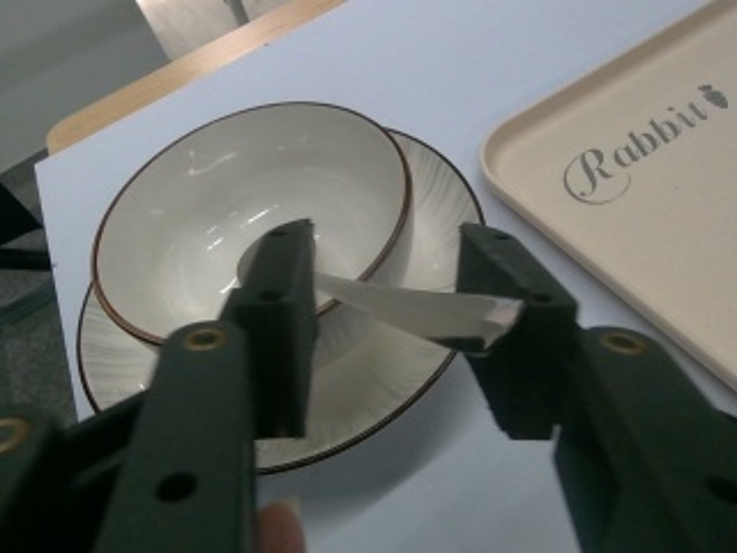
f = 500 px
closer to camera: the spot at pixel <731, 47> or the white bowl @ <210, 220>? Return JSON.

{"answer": "white bowl @ <210, 220>"}

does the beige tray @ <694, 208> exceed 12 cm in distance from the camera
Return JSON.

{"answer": true}

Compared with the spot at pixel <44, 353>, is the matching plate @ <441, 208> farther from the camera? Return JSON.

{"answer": false}

